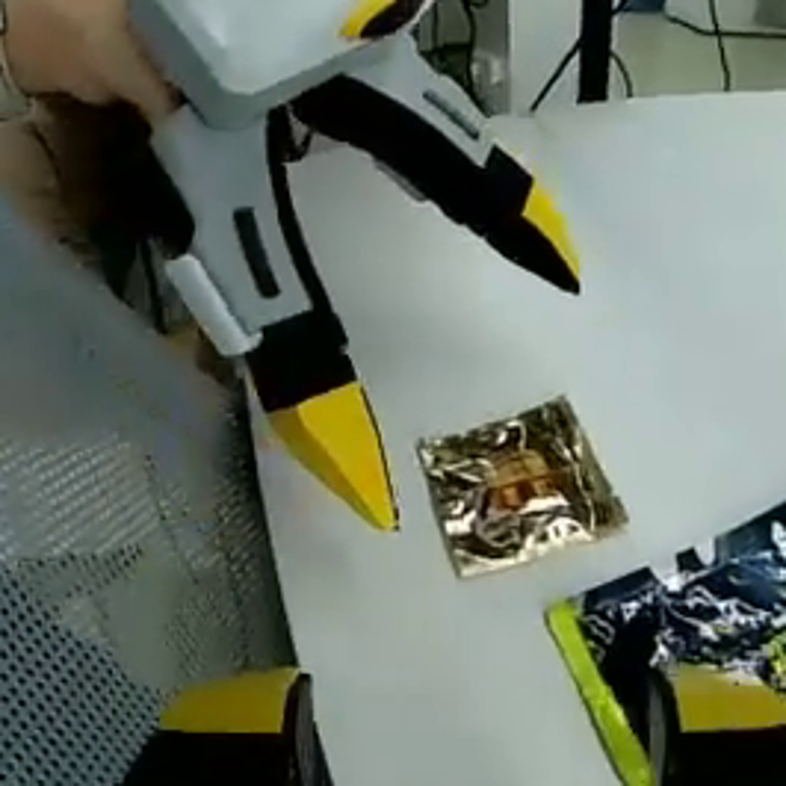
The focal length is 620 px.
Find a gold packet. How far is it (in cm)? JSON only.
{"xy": [521, 489], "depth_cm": 23.0}
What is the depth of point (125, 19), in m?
0.132
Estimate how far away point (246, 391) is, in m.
0.274
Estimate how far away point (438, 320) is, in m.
0.294
